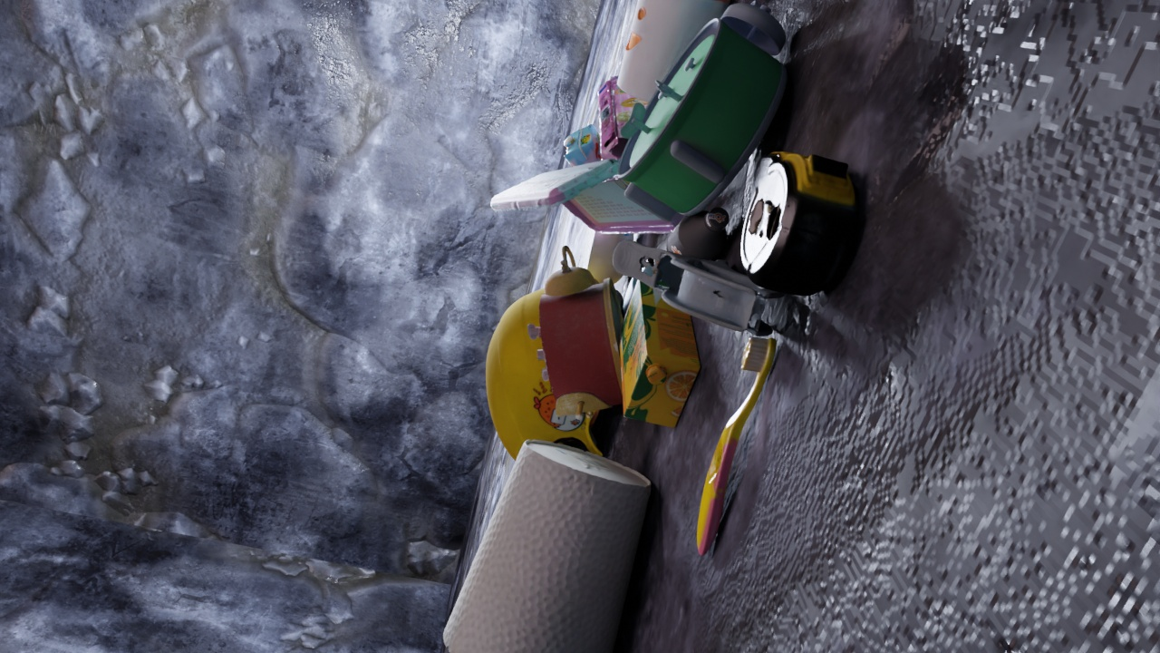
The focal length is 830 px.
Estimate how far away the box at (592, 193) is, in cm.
78.5
